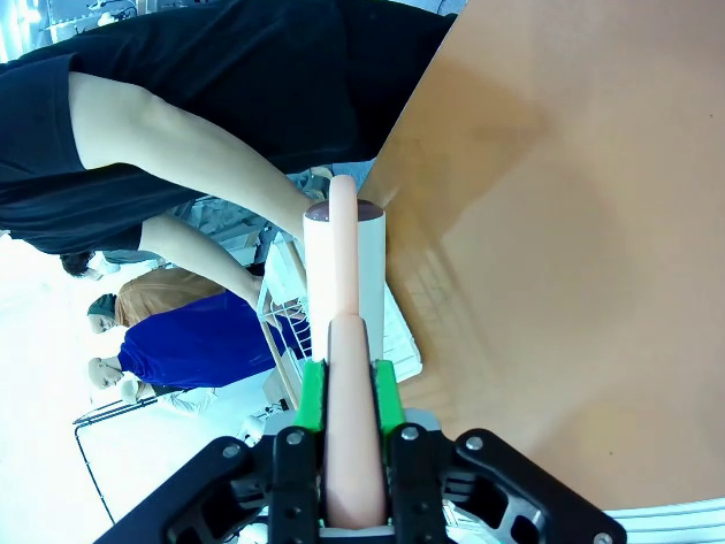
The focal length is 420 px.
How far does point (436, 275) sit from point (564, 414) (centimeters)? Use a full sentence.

The actual distance between point (564, 414) and point (436, 275) is close to 26.8 centimetres.

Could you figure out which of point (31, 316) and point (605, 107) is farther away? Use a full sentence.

Between point (31, 316) and point (605, 107), the one lying at greater depth is point (31, 316).

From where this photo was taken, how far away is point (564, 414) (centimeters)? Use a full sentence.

The distance between the lens and point (564, 414) is 44.0 centimetres.

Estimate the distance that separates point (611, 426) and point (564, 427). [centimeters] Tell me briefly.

Straight-line distance, point (611, 426) to point (564, 427): 7.2 centimetres.

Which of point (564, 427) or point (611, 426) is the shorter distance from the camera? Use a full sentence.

Of point (564, 427) and point (611, 426), the one in front from the camera's view is point (611, 426).

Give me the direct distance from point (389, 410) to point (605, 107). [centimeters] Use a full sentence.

The distance separating point (389, 410) and point (605, 107) is roughly 33.9 centimetres.

